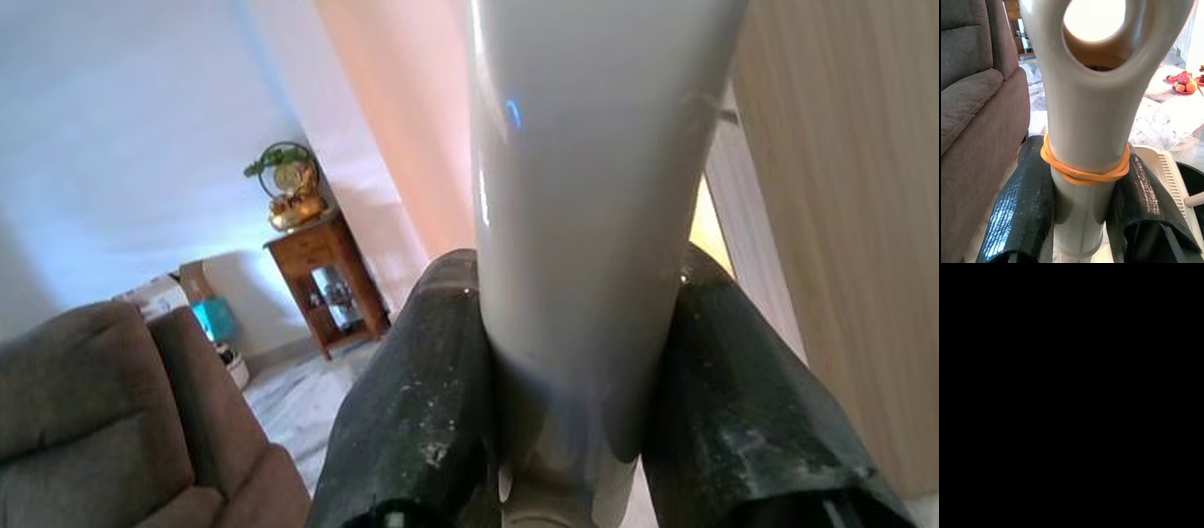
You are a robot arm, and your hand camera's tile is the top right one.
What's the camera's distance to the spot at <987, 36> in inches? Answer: 35.5 inches
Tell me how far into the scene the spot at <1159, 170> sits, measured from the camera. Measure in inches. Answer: 19.0 inches
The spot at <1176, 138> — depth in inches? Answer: 49.6 inches
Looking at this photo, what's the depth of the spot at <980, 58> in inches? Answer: 35.0 inches
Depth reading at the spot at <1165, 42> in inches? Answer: 2.5 inches
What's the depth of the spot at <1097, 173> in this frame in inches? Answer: 2.4 inches
